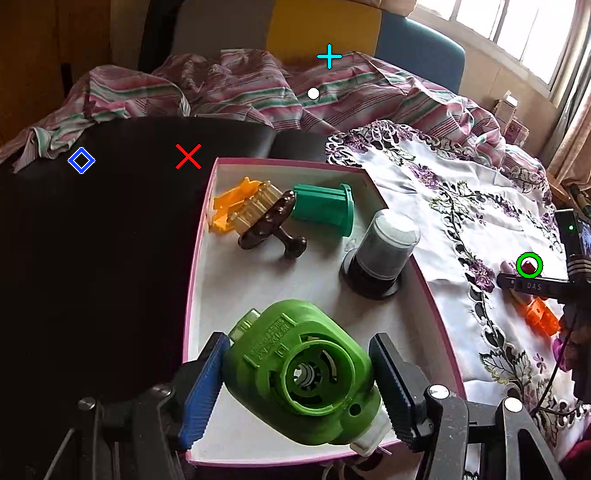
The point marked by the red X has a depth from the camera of 364 millimetres.
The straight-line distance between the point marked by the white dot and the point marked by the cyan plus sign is 303 millimetres.
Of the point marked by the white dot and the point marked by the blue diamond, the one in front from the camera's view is the point marked by the blue diamond.
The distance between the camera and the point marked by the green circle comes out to 307 millimetres.
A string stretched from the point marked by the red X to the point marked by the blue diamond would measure 208 millimetres.
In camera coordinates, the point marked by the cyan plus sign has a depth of 789 millimetres.
